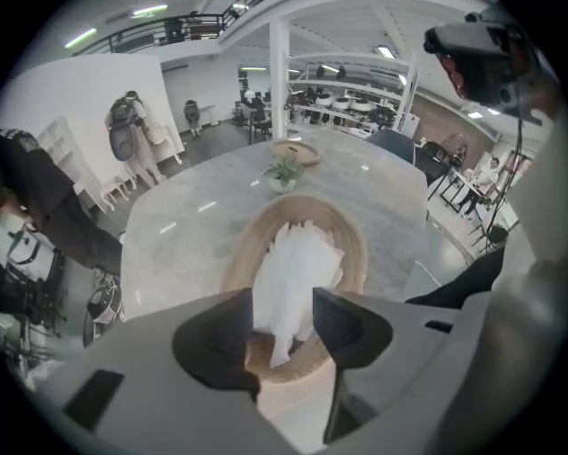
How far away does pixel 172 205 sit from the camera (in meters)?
0.337

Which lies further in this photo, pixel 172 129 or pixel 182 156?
pixel 182 156

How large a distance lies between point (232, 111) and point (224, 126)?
1.256 metres

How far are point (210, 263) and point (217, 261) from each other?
1.5 cm

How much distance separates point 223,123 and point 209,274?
20.011ft

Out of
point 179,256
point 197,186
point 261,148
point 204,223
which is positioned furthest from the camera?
point 261,148

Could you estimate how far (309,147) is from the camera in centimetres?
54.0

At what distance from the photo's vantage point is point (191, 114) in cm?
282.4

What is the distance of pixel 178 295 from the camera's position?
0.657 feet

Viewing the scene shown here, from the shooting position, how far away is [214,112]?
3.877 m

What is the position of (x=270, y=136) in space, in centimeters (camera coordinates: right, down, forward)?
(-31.8, -222.8, 291.3)

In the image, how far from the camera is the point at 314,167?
18.28 inches

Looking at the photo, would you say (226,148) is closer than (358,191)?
No

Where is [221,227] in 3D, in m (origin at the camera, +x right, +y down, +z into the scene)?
(-0.143, 0.001, 0.293)

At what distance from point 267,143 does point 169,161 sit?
3042mm

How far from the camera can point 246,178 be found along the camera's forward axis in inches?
16.14

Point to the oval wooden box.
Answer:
(355, 244)

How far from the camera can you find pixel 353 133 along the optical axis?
2.157 m
